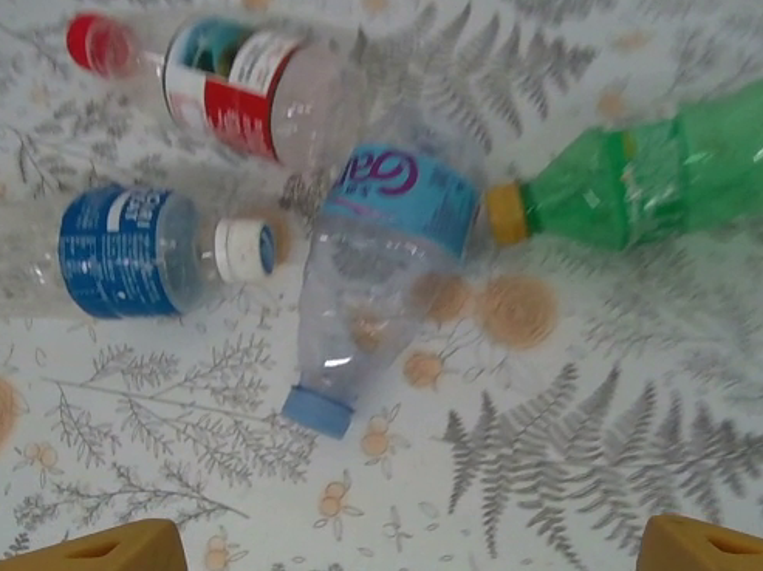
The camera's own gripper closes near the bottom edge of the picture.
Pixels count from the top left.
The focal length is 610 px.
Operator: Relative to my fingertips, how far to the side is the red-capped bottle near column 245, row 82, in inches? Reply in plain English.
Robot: The off-center distance of the red-capped bottle near column 245, row 82 from the gripper centerline is 3.0 in to the left.
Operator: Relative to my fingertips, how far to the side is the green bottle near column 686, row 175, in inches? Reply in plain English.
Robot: The off-center distance of the green bottle near column 686, row 175 from the gripper centerline is 4.8 in to the right.
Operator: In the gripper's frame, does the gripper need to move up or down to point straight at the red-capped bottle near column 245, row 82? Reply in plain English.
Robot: For pointing at the red-capped bottle near column 245, row 82, the required vertical shift in the gripper frame is up.
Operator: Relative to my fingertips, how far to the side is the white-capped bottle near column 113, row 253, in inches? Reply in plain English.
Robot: The off-center distance of the white-capped bottle near column 113, row 253 from the gripper centerline is 5.2 in to the left.
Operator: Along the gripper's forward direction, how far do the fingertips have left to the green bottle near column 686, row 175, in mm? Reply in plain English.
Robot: The along-axis distance from the fingertips to the green bottle near column 686, row 175 works out to 200 mm.
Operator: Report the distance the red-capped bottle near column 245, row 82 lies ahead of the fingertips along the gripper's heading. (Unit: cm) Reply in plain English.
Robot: Along where the gripper points, the separation between its tips and the red-capped bottle near column 245, row 82 is 23.5 cm.
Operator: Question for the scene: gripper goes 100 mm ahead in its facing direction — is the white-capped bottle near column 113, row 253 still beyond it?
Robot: Yes
